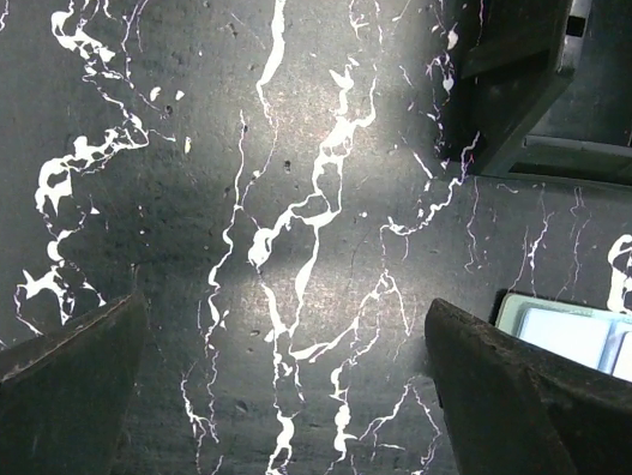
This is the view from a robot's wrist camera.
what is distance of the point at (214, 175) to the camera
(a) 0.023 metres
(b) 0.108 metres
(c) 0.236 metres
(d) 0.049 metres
c
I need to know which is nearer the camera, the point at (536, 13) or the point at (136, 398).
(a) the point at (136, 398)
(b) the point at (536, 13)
b
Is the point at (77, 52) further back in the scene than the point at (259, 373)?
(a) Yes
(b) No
b
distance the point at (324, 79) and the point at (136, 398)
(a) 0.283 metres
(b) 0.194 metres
b
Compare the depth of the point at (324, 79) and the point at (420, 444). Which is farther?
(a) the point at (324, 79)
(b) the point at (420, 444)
b
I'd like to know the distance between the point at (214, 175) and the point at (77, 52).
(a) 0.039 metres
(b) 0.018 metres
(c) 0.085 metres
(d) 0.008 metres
c
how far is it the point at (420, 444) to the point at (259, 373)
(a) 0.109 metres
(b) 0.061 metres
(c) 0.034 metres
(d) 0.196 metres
a
